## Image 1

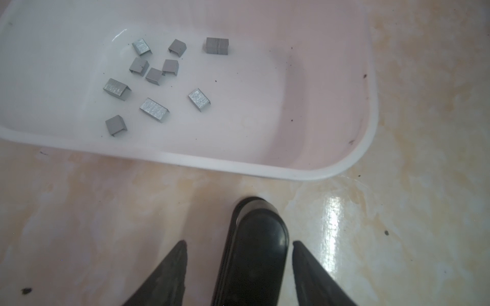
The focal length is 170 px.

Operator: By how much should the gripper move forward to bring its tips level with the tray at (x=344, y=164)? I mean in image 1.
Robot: ~1.7 cm
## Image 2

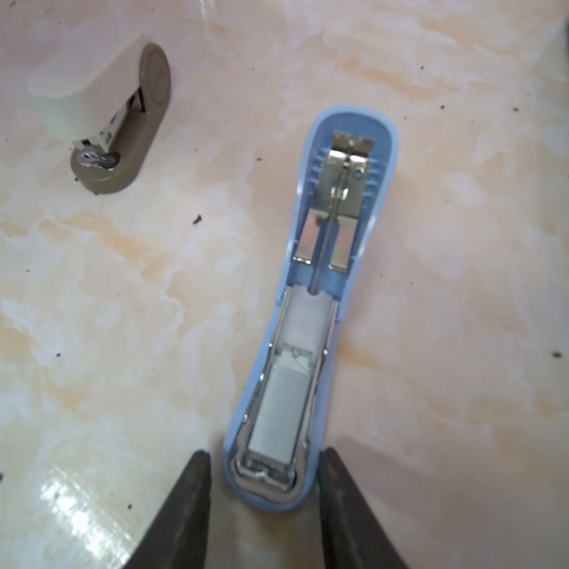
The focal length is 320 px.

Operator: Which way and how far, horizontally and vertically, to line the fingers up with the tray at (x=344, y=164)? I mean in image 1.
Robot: 5.8 cm right and 4.1 cm up
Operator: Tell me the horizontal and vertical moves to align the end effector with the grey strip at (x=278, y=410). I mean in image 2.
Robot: 0.6 cm right and 1.4 cm up
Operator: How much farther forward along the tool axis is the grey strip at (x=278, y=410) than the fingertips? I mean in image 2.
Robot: ~0.8 cm
